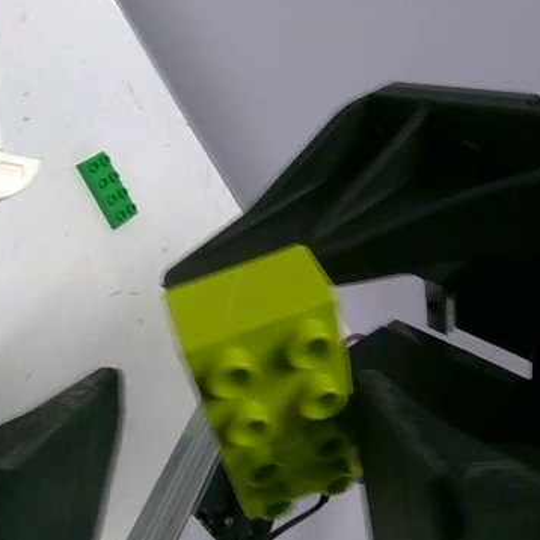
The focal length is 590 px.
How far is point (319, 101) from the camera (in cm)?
65.5
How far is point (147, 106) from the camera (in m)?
0.61
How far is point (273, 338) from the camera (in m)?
0.11
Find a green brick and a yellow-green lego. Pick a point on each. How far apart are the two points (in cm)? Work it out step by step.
Green brick: at (97, 172), depth ≈ 52.5 cm
Yellow-green lego: at (255, 323), depth ≈ 11.2 cm
Difference in the image plane ≈ 19.0 cm
Depth difference = 52.5 − 11.2 = 41.3 cm
Straight-line distance = √(difference in the image plane² + depth difference²) = √(19.0² + 41.3²) = 45.5 cm
